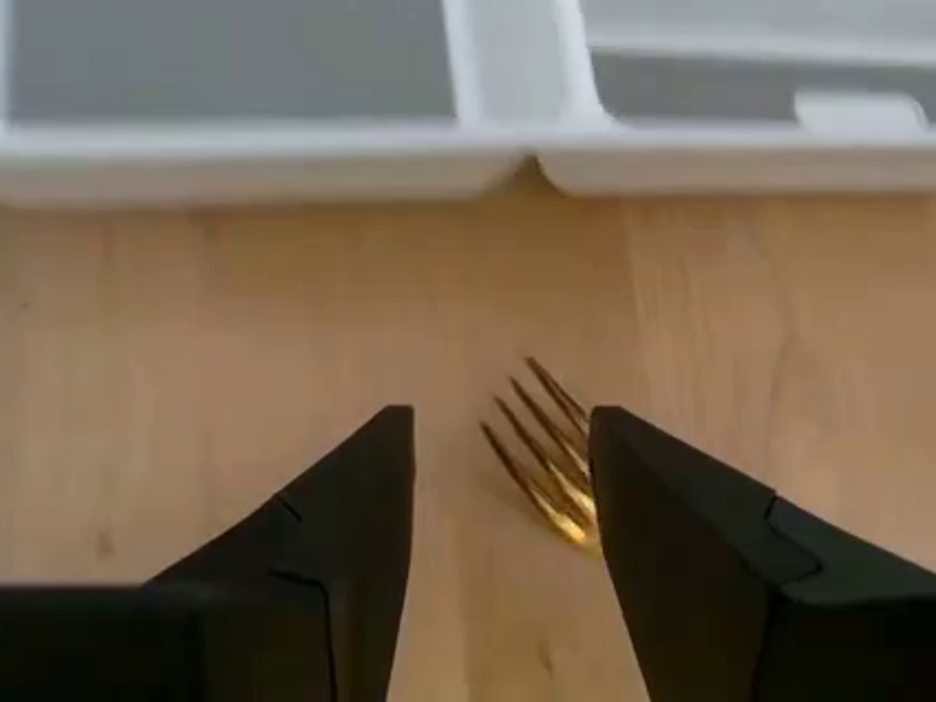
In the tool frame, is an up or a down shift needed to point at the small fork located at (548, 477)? down
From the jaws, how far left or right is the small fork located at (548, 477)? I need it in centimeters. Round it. 1 centimeter right
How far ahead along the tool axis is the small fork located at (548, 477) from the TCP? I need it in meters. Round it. about 0.03 meters
